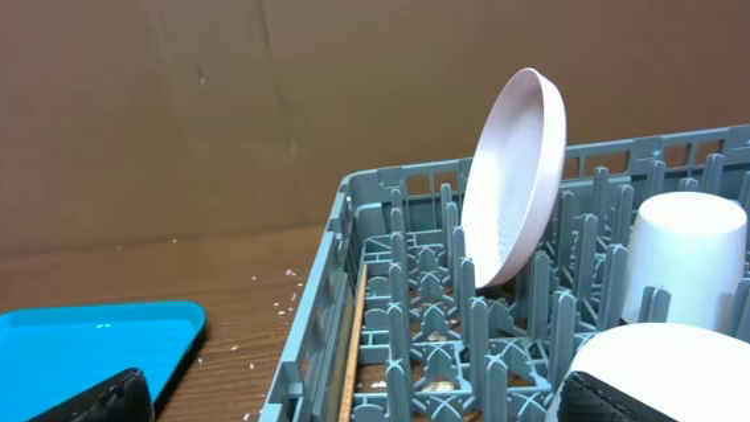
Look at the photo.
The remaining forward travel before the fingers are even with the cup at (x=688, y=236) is 7 in.
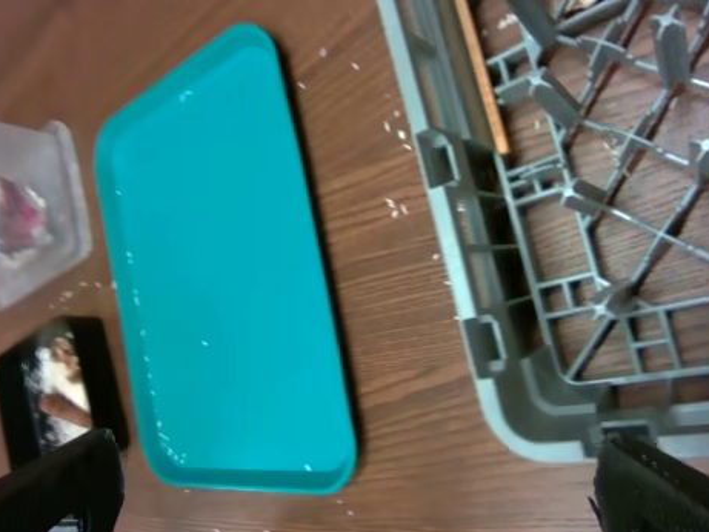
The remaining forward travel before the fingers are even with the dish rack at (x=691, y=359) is 6 in.
